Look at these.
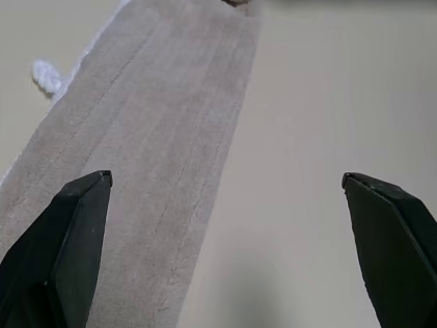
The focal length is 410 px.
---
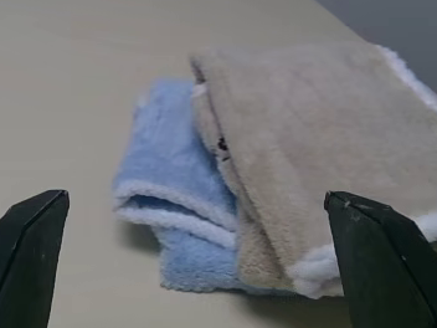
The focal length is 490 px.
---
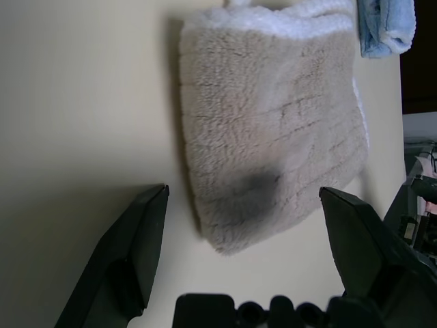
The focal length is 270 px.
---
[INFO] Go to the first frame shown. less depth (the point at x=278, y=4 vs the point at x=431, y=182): the point at x=431, y=182
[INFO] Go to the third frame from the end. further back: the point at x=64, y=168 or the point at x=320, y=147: the point at x=320, y=147
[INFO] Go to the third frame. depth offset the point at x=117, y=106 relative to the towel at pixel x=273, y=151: -2.9 cm
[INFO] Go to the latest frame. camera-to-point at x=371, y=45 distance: 33.8 cm
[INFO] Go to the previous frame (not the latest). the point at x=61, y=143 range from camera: 30.3 cm
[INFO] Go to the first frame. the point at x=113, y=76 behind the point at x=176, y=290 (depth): 7.6 cm
